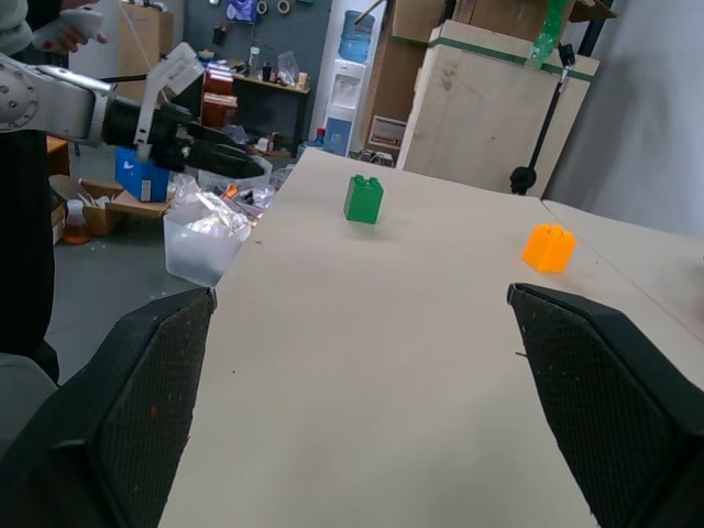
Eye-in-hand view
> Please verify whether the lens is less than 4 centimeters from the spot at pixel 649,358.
No.
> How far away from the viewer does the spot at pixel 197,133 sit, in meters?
0.414 meters.
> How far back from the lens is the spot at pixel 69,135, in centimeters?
38.3 centimeters.
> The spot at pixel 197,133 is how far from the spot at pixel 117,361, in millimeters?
391 millimeters.
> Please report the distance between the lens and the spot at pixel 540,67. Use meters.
1.157 meters.
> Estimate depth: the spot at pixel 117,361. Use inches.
2.5 inches.
